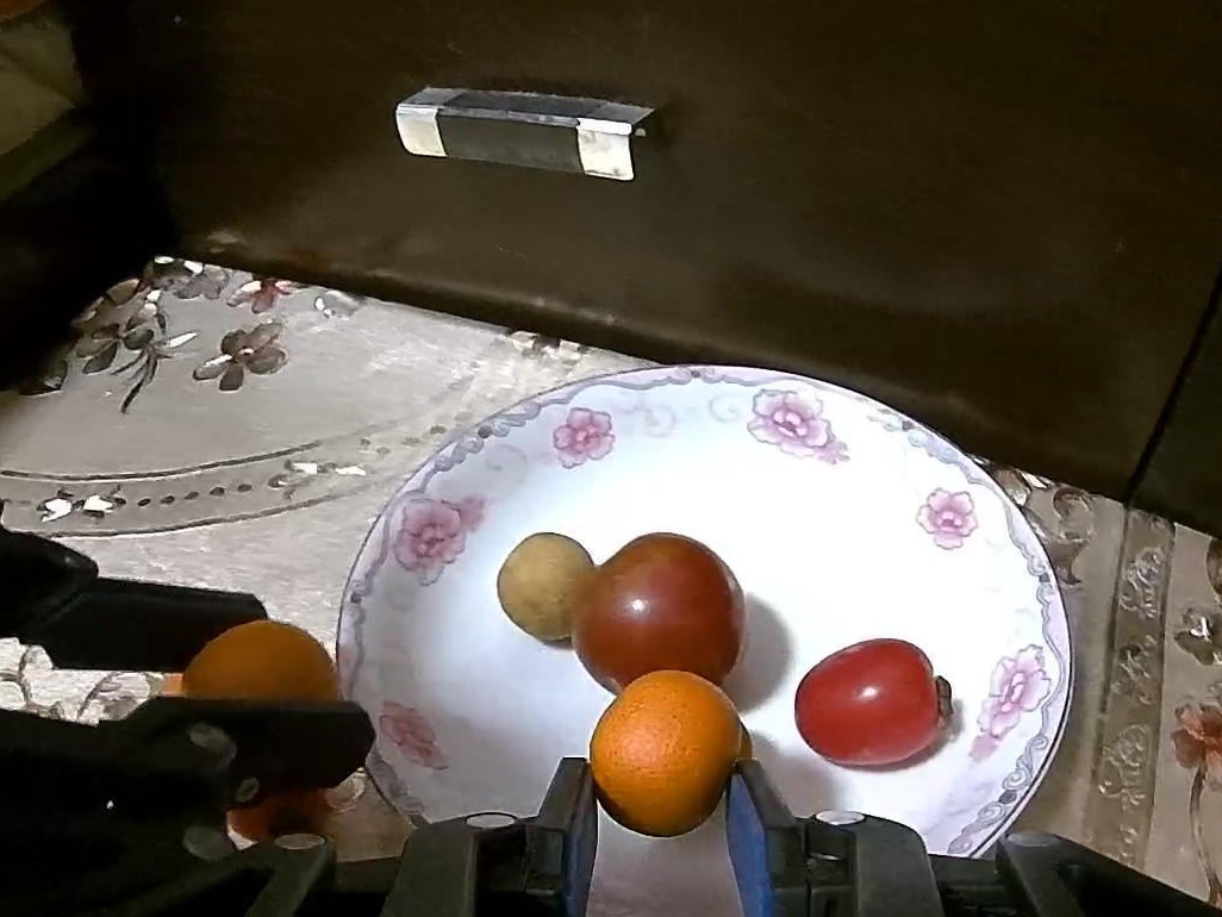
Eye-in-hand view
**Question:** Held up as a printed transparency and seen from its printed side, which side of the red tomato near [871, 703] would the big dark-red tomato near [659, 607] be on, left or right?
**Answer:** left

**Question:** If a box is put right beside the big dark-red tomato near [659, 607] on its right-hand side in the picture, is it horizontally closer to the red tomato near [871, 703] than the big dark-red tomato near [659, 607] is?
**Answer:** yes

